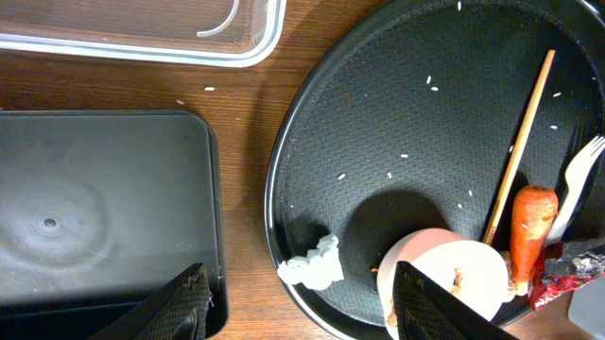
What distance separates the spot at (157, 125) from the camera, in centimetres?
Close to 22.9 cm.
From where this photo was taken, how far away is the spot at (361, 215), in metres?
0.282 m, roughly.
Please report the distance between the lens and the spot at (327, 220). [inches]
10.9 in from the camera.
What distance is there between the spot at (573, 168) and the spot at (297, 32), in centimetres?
Around 30.1 cm.
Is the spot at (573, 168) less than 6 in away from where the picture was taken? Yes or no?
no
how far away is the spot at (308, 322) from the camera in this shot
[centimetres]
I'd say 31.5 cm.
